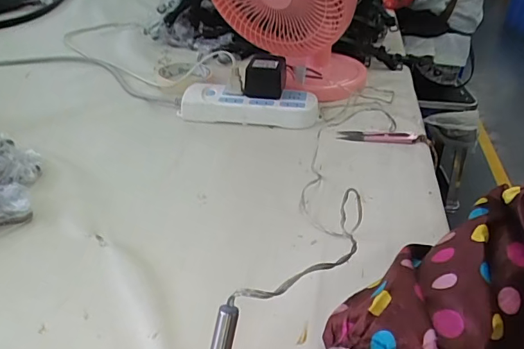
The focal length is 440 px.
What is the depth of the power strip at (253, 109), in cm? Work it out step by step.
Edges: (181, 100), (318, 111)
Real size ≈ 19.3 cm
Size in the image = √((318 - 181)² + (111 - 100)²) = 137 px
Depth = focal length × real size / size in the image = 440 × 19.3 / 137 = 62.0 cm
